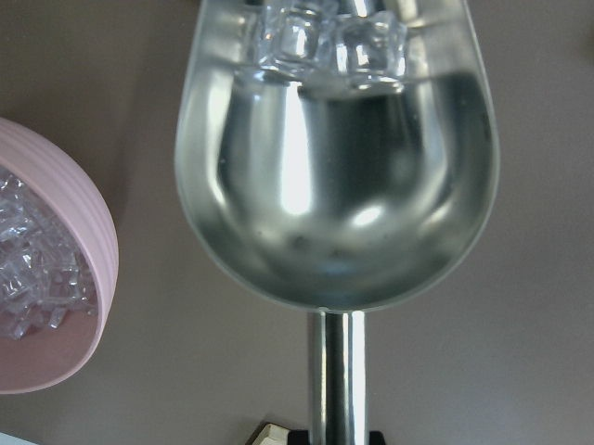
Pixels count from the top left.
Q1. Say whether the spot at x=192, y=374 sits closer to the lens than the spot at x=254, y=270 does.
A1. No.

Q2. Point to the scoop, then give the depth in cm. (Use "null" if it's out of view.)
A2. x=335, y=204, 15 centimetres

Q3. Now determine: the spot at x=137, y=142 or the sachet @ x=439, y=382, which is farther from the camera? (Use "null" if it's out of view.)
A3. null

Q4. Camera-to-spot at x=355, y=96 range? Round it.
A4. About 17 centimetres.

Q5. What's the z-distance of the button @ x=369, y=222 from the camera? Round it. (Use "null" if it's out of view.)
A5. null

